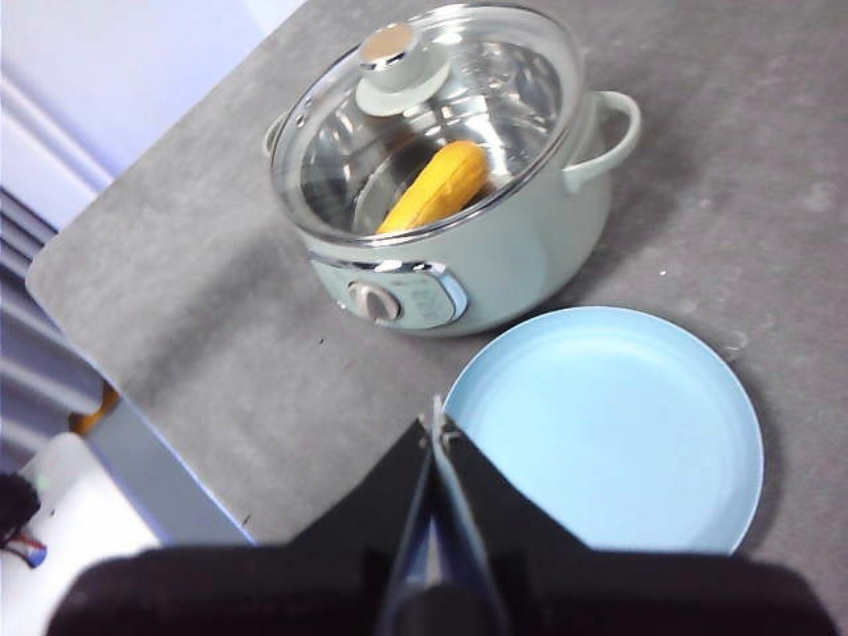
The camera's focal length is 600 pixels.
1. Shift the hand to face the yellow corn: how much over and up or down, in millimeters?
right: 17 / up: 6
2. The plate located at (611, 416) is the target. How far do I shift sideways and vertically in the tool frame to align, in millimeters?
right: 117 / down: 132
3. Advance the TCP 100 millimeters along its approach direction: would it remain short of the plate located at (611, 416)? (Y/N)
Y.
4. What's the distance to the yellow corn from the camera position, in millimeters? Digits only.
465
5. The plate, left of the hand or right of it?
right
